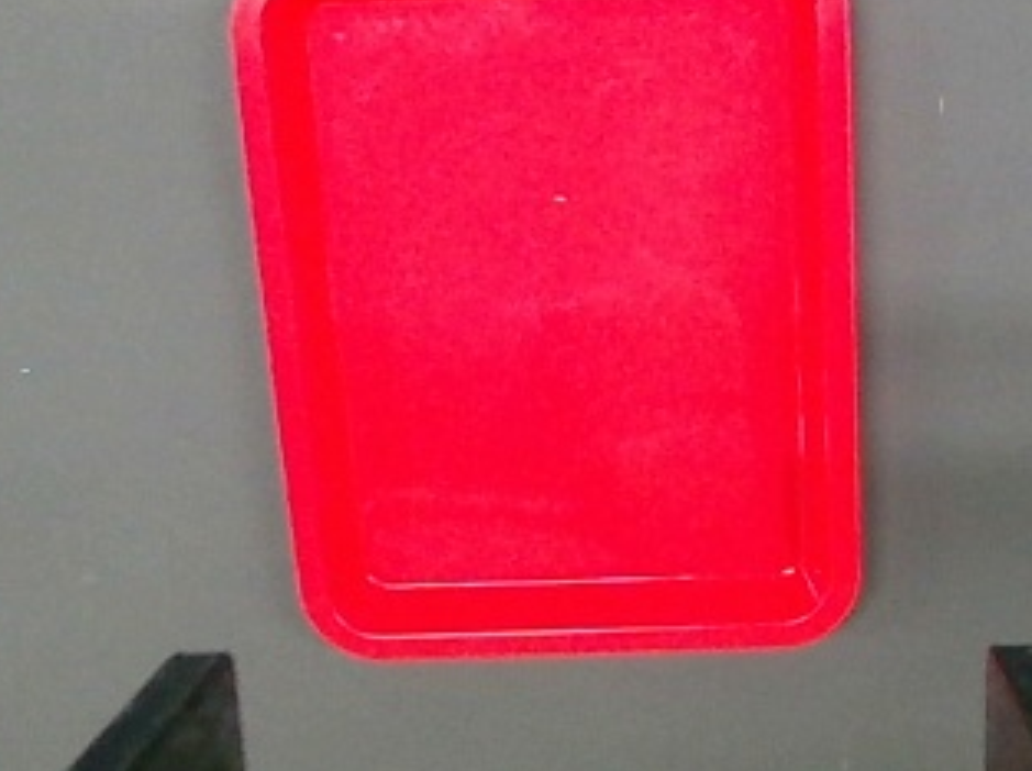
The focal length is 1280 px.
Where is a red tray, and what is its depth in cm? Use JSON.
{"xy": [552, 156], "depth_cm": 58.6}
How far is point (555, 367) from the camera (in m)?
0.607
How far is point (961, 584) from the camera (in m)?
0.630
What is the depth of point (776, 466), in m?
0.615
